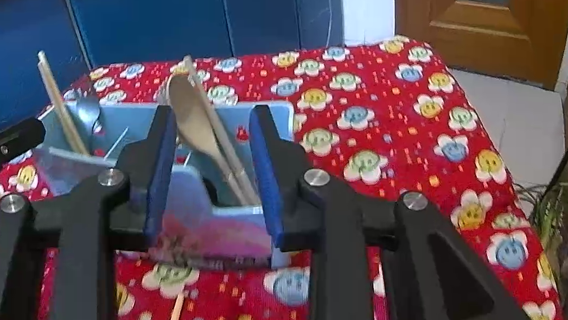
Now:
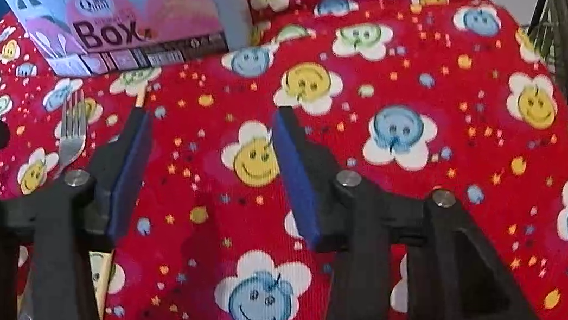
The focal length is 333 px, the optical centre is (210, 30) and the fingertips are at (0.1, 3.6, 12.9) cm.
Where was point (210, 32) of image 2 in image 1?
[258, 256]
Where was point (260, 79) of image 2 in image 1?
[300, 308]
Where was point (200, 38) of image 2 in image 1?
[246, 257]
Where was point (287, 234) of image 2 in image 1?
out of view
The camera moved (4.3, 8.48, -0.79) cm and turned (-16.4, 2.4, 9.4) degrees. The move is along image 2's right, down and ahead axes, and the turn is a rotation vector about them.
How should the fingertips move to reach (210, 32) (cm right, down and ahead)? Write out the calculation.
Same point in image 1: (258, 256)
Lens distortion: too large to triangulate
Depth by eye: about 22.9 cm
Right of the camera = (x - centre x) * depth / focal length = (210 - 210) * 22.9 / 333 = 0.0 cm
Down from the camera = (y - centre y) * depth / focal length = (32 - 30) * 22.9 / 333 = 0.1 cm
Offset = (right, down, depth) - fingertips = (0.0, 0.1, 22.9) - (0.1, 3.6, 12.9) = (-0.1, -3.5, 10.0) cm
Between the fingers? no
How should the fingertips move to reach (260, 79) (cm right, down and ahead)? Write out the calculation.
Same point in image 1: (300, 308)
Lens distortion: too large to triangulate
Depth by eye: about 20.2 cm
Right of the camera = (x - centre x) * depth / focal length = (260 - 210) * 20.2 / 333 = 3.0 cm
Down from the camera = (y - centre y) * depth / focal length = (79 - 30) * 20.2 / 333 = 3.0 cm
Offset = (right, down, depth) - fingertips = (3.0, 3.0, 20.2) - (0.1, 3.6, 12.9) = (2.9, -0.6, 7.3) cm
Between the fingers? no
